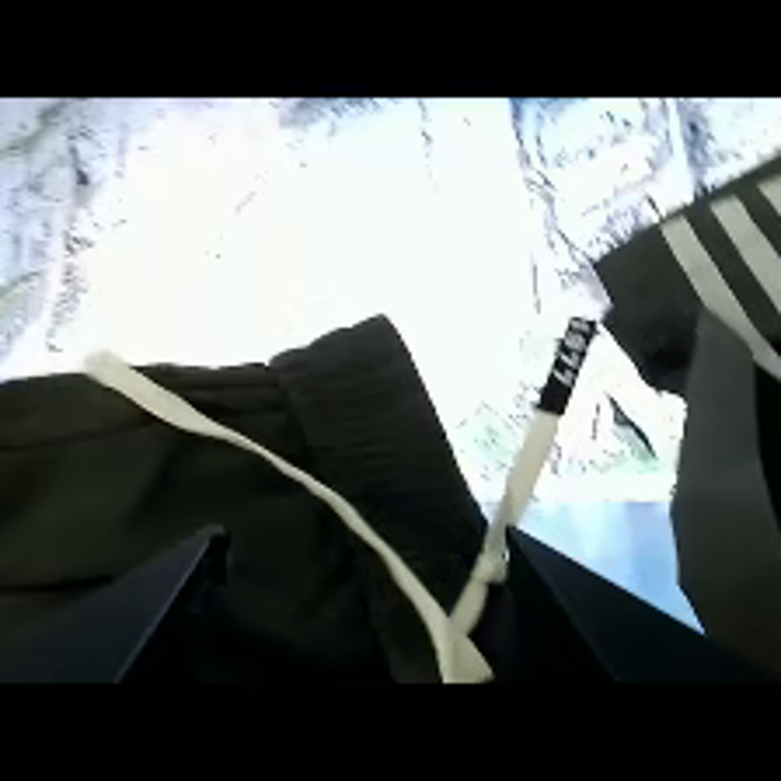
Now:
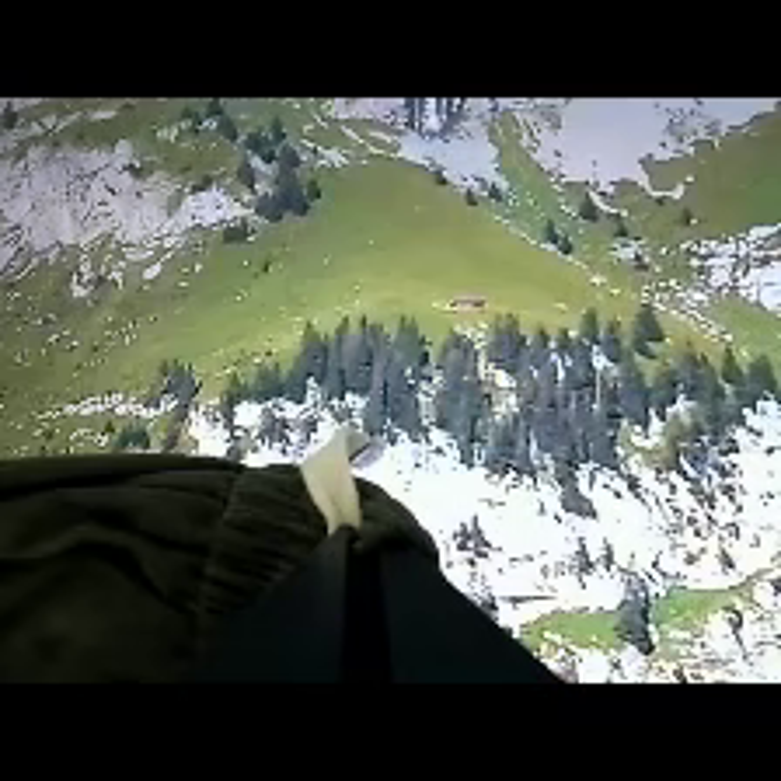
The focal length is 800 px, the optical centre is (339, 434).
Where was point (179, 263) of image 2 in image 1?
out of view
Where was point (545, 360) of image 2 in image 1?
out of view
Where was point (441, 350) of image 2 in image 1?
out of view
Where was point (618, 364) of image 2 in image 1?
out of view
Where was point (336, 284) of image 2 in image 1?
out of view
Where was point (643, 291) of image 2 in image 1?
out of view
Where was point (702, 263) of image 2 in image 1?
out of view
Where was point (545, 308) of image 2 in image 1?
out of view
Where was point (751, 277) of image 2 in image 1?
out of view
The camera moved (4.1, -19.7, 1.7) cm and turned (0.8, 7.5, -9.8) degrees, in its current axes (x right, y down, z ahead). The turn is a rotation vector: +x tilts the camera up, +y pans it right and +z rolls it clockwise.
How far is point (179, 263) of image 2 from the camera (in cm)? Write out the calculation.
In image 1: out of view, so can't triangulate
Depth by eye ≈ 40.9 cm
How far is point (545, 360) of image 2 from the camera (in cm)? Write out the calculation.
In image 1: out of view, so can't triangulate
Depth by eye ≈ 36.5 cm
